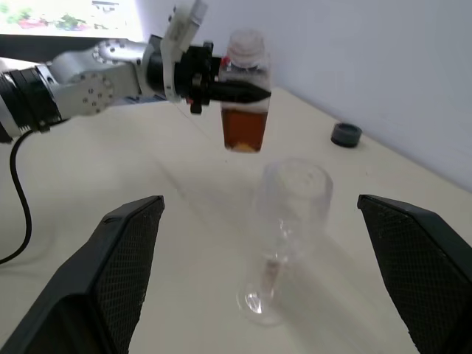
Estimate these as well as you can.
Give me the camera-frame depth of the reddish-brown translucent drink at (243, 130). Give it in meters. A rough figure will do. 0.37
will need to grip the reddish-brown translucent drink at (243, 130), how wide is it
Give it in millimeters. 51
